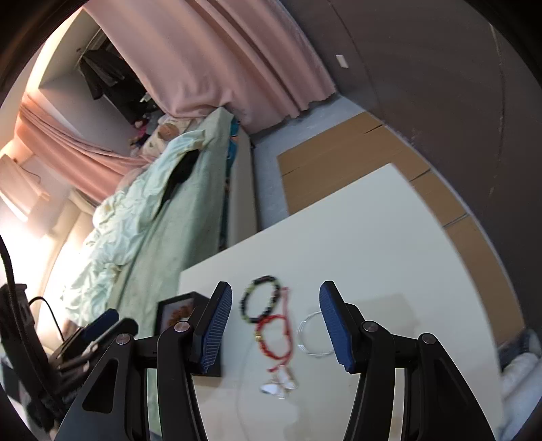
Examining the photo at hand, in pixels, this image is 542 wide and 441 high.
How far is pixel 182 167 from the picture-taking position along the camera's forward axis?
0.716 meters

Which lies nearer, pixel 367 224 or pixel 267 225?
pixel 367 224

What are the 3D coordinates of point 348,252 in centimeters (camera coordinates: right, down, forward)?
(8.5, 2.2, 22.8)

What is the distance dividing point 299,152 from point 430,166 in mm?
764

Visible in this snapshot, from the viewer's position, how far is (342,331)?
73 millimetres

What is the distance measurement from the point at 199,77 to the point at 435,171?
1477 mm

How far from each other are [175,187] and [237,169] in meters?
0.342

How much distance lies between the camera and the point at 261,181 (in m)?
1.246

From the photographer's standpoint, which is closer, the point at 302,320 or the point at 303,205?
the point at 302,320

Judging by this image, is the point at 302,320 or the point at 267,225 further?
the point at 267,225

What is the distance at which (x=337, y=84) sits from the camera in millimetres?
1208

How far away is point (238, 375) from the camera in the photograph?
0.216m

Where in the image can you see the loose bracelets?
(265, 312)

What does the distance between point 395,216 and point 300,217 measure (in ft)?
0.439

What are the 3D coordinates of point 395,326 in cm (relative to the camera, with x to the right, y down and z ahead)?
(11.3, 8.6, 15.7)

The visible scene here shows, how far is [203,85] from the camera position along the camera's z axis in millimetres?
1121

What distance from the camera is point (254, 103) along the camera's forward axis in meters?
1.292

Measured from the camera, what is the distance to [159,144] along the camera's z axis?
58.44 inches
